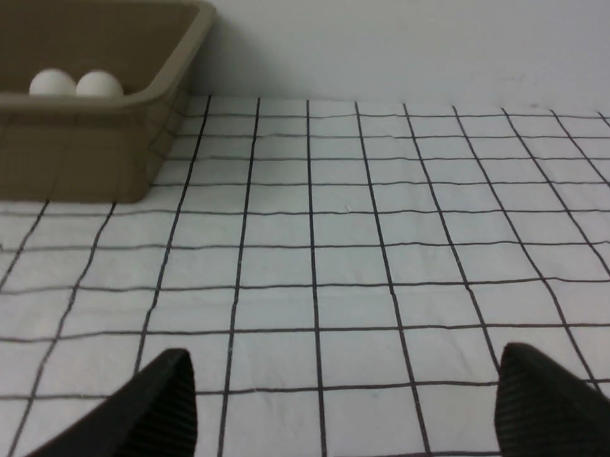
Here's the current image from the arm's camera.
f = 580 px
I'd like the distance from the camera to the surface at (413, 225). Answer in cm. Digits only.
42.0
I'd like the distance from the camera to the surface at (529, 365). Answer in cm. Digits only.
10.3
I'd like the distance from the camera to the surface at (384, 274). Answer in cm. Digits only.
37.4
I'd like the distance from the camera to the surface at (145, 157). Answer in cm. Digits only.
41.9
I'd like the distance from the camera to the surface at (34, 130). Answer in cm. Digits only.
38.8
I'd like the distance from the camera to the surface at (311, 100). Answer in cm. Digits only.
60.2
